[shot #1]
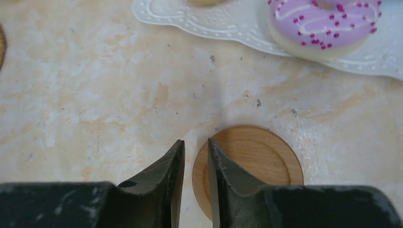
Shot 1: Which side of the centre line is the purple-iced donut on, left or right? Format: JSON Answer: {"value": "right"}
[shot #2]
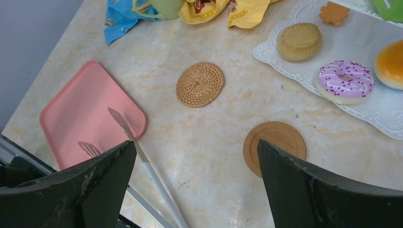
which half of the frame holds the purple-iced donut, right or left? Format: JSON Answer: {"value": "right"}
